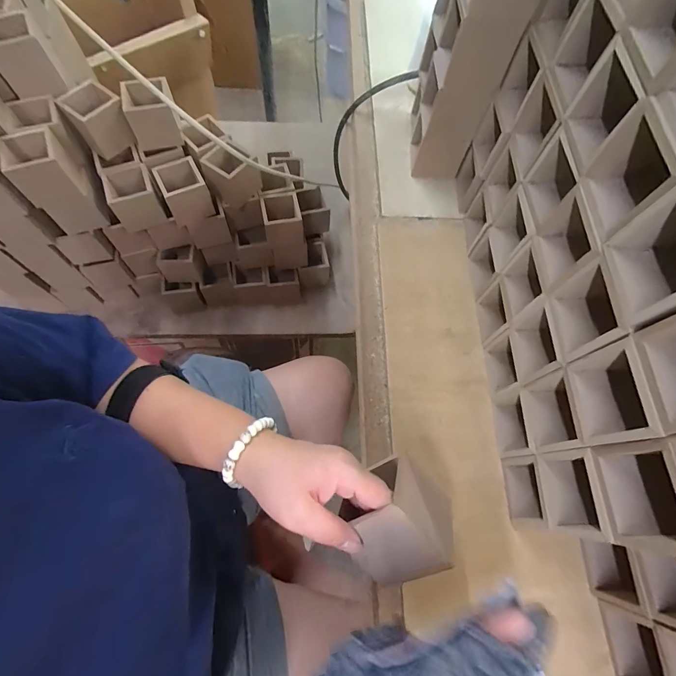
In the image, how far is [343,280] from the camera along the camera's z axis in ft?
2.420

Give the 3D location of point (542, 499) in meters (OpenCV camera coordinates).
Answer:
(0.173, 0.136, 0.306)

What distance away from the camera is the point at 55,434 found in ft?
0.628

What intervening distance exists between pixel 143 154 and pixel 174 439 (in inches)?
18.21

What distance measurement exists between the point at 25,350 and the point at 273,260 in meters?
0.472

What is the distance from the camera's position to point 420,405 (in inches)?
15.33

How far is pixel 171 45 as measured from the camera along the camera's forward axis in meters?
0.929

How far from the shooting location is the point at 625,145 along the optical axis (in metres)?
0.248

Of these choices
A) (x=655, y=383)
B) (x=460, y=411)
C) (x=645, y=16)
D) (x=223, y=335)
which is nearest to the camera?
(x=655, y=383)

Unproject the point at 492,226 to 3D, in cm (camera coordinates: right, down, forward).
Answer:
(17.0, -12.3, 40.6)

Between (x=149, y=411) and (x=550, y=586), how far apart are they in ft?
1.272

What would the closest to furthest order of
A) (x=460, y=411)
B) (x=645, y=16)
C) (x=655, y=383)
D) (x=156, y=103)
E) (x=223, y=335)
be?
(x=655, y=383) → (x=645, y=16) → (x=460, y=411) → (x=156, y=103) → (x=223, y=335)

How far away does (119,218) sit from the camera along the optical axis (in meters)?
0.529

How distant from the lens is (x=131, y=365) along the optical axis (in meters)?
0.296

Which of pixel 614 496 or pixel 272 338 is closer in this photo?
pixel 614 496

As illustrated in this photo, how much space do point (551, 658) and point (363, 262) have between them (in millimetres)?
441

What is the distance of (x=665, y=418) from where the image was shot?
0.206 metres

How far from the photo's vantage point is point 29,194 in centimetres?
46.6

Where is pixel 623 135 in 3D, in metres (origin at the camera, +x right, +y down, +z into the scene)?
(0.187, -0.132, 0.245)

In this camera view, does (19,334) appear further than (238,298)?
No

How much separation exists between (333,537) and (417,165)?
2.148 ft

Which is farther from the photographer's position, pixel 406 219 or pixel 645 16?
pixel 406 219

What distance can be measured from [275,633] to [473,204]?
1.855 feet
